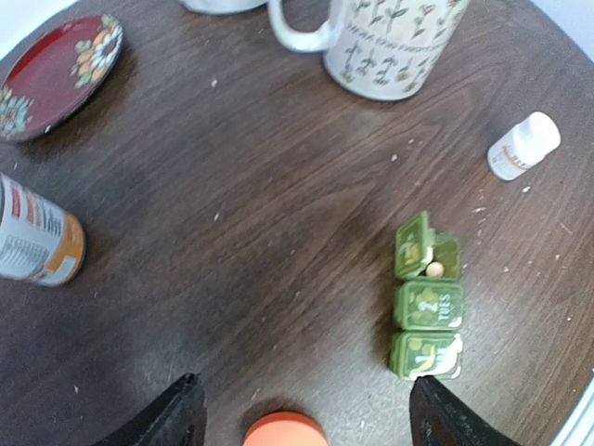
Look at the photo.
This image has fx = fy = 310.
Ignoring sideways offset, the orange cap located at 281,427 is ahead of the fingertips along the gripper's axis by 0.03 m.
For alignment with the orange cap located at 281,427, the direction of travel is left.
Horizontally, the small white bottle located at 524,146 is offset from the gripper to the right.
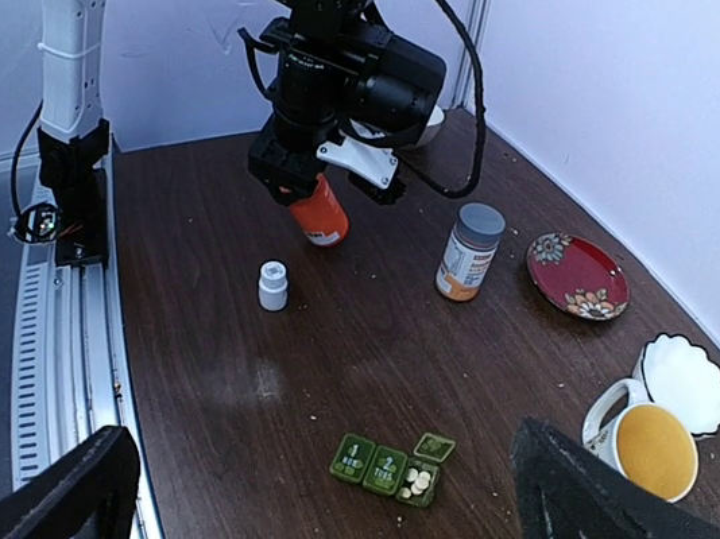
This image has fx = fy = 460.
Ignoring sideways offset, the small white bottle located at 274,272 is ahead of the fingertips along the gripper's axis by 0.34 m.
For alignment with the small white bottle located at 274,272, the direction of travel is left.
